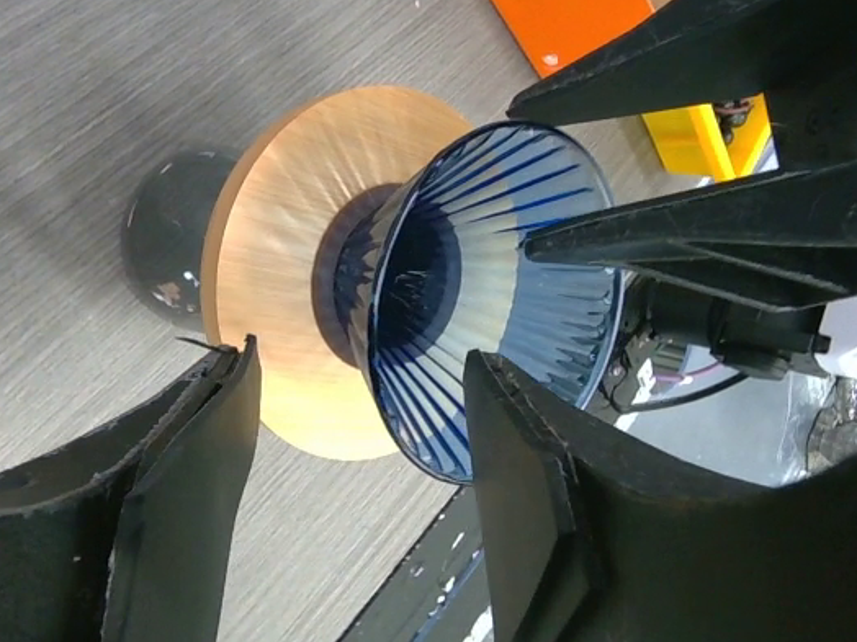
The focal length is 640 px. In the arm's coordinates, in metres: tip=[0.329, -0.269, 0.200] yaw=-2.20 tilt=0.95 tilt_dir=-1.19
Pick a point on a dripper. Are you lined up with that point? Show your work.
Dripper: at (498, 296)
Going straight down, the gripper lands at: (275, 332)
Error right in the picture ≈ 0.073 m
Error up in the picture ≈ 0.006 m
Picture right, in the arm's axes = (cos(yaw), sin(yaw)) = (cos(-2.20), sin(-2.20)) = (-0.589, -0.808)
Picture up, in the arm's axes = (-sin(yaw), cos(yaw)) = (0.808, -0.589)
Move = error right · picture right + error up · picture up = 0.073 · (-0.589, -0.808) + 0.006 · (0.808, -0.589) = (-0.038, -0.063) m
Goal = tip + move = (0.329, -0.269) + (-0.038, -0.063) = (0.291, -0.332) m
Distance to move = √((-0.038)² + (-0.063)²) = 0.074 m
Lined up (within 0.02 m)? 0.074 ≥ 0.02, so no
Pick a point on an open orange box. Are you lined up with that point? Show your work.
Open orange box: at (563, 4)
Going straight down, the gripper lands at: (275, 332)
Error right in the picture ≈ 0.241 m
Error up in the picture ≈ 0.155 m
Picture right, in the arm's axes = (cos(yaw), sin(yaw)) = (cos(-2.20), sin(-2.20)) = (-0.589, -0.808)
Picture up, in the arm's axes = (-sin(yaw), cos(yaw)) = (0.808, -0.589)
Move = error right · picture right + error up · picture up = 0.241 · (-0.589, -0.808) + 0.155 · (0.808, -0.589) = (-0.017, -0.286) m
Goal = tip + move = (0.329, -0.269) + (-0.017, -0.286) = (0.312, -0.555) m
Distance to move = √((-0.017)² + (-0.286)²) = 0.287 m
Lined up (within 0.02 m)? 0.287 ≥ 0.02, so no
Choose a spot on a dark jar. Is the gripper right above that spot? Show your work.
Dark jar: at (170, 231)
Going straight down, the gripper lands at: (275, 332)
Error right in the picture ≈ 0.021 m, after correcting for the viewing angle (in raw pixels, the point is left of the landing spot)
Error up in the picture ≈ 0.024 m
Picture right, in the arm's axes = (cos(yaw), sin(yaw)) = (cos(-2.20), sin(-2.20)) = (-0.589, -0.808)
Picture up, in the arm's axes = (-sin(yaw), cos(yaw)) = (0.808, -0.589)
Move = error right · picture right + error up · picture up = 0.021 · (-0.589, -0.808) + 0.024 · (0.808, -0.589) = (0.007, -0.031) m
Goal = tip + move = (0.329, -0.269) + (0.007, -0.031) = (0.336, -0.300) m
Distance to move = √(0.007² + (-0.031)²) = 0.032 m
Lined up (within 0.02 m)? 0.032 ≥ 0.02, so no
